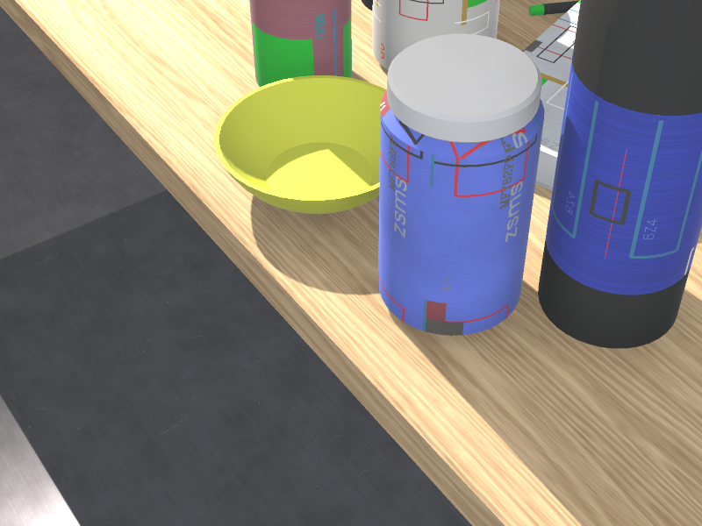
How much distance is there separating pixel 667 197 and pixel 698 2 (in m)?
0.10

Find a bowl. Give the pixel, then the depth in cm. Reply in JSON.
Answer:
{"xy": [305, 143], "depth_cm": 71.4}

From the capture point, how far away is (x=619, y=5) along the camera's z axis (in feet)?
1.54

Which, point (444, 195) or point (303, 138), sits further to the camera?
point (303, 138)

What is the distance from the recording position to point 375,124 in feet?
2.32

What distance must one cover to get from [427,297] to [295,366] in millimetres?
969

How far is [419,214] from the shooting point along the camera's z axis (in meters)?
0.54

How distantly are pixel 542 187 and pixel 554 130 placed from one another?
0.04m

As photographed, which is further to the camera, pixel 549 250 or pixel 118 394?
pixel 118 394

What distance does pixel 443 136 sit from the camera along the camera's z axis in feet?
1.66

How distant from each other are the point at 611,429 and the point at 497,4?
32.2 cm

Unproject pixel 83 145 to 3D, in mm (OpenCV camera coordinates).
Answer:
(-449, -197, 1890)

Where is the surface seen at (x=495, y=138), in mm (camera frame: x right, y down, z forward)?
(65, -56, 508)

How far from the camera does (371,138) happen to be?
2.315 feet

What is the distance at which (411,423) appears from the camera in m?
0.56

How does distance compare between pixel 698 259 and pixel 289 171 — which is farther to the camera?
pixel 289 171

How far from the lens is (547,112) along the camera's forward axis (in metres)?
0.70

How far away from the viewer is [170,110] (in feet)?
2.46
